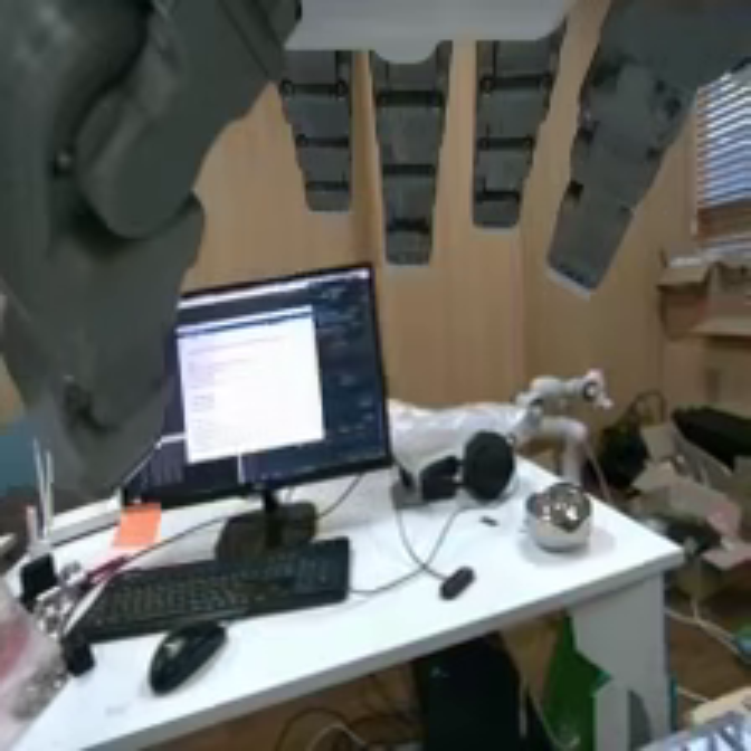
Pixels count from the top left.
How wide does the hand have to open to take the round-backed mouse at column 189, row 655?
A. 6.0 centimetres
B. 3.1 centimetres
A.
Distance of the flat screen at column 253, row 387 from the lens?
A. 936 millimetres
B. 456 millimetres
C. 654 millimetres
A.
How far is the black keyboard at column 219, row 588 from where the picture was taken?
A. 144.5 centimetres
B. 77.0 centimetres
B.
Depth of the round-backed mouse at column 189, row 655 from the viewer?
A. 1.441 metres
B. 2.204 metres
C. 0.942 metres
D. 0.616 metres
D.
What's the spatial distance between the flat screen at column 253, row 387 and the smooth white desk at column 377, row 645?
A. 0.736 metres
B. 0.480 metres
B.
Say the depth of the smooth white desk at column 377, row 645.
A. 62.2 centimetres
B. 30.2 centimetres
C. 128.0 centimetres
A.
